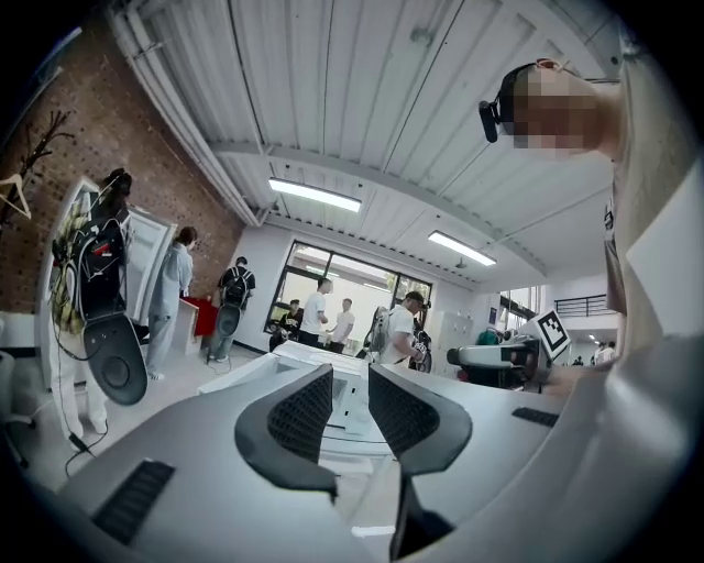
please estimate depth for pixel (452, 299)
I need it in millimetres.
3955mm from the camera.
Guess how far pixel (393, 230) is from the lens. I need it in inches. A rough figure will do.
Pixel (393, 230) sits about 115in away.
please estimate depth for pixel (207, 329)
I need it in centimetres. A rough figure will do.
Roughly 205cm from the viewpoint.
